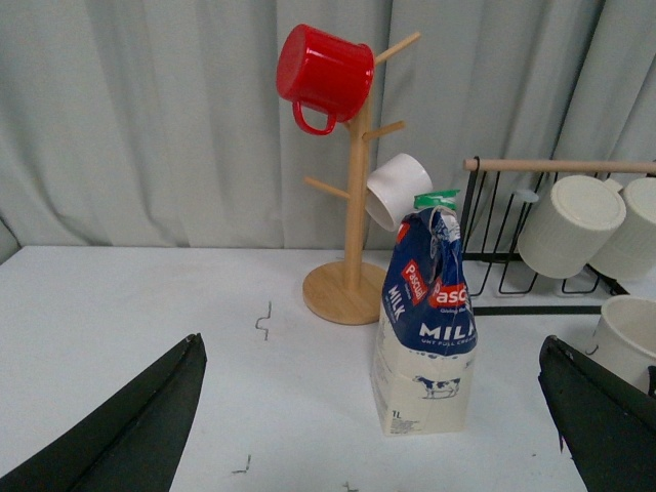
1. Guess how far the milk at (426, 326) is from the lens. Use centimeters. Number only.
28.9
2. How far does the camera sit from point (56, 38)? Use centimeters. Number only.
45.0
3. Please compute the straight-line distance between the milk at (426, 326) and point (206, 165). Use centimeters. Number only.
37.2
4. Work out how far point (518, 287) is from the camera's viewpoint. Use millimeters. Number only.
557
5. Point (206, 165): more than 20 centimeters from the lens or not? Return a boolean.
True
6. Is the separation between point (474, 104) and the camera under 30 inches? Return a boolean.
True
